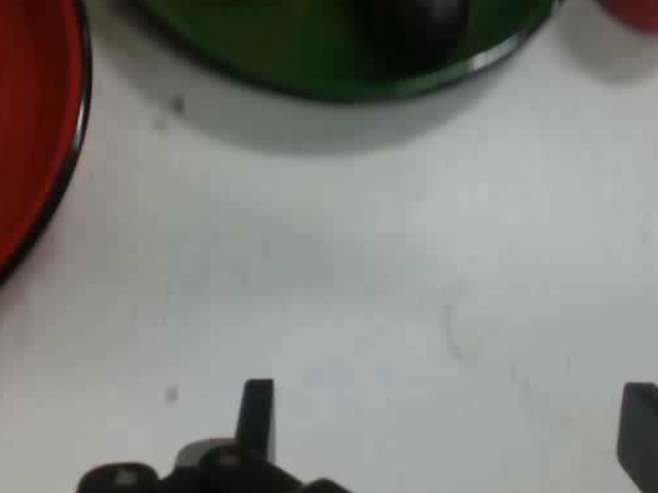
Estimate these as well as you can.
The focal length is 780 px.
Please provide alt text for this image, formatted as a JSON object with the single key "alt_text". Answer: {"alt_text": "Blurry view from above a white tabletop, with dark-rimmed dishes at the edges and black gripper fingers at the bottom."}
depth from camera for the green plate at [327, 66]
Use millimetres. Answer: 334 mm
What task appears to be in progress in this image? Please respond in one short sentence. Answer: A robotic gripper appears to be handling or sorting objects among dishes on a white surface.
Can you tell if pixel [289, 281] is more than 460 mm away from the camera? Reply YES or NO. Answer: NO
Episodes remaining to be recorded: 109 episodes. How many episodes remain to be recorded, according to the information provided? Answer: 109 episodes
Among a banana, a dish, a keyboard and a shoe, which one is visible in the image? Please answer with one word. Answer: Dish
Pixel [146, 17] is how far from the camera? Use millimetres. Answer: 339 mm
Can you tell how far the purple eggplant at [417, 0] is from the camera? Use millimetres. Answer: 309 mm
